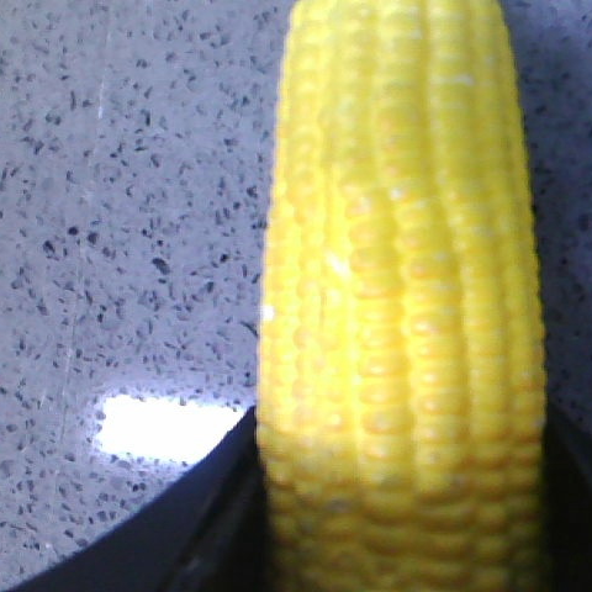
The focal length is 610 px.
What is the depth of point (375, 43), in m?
0.091
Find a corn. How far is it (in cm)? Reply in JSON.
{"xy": [400, 416], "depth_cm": 7.9}
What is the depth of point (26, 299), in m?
0.145
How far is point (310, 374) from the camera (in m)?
0.084
